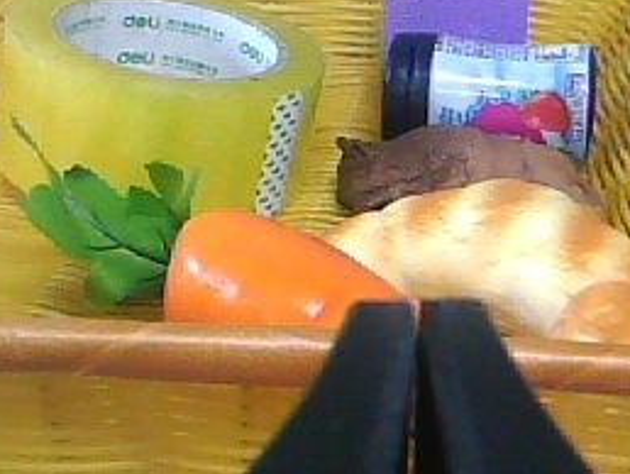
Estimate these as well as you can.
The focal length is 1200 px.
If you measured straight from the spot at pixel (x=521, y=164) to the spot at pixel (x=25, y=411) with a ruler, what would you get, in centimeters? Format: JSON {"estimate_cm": 22.5}
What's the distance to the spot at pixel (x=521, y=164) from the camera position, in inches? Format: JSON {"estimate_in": 15.9}
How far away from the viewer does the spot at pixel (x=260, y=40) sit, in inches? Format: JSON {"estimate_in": 17.2}
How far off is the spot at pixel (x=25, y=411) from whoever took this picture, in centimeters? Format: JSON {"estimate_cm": 22.0}
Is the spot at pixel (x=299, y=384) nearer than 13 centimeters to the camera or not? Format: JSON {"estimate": false}
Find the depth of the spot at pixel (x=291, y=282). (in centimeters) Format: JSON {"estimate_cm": 30.1}
